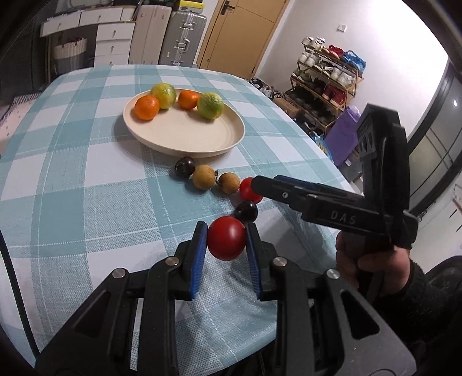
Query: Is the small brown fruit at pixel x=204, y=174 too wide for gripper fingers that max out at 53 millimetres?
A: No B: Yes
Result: A
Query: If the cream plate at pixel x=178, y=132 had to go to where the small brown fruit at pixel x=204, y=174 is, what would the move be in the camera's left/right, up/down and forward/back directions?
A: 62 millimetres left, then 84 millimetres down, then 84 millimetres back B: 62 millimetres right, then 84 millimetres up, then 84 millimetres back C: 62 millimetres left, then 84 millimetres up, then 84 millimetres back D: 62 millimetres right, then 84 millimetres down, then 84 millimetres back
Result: D
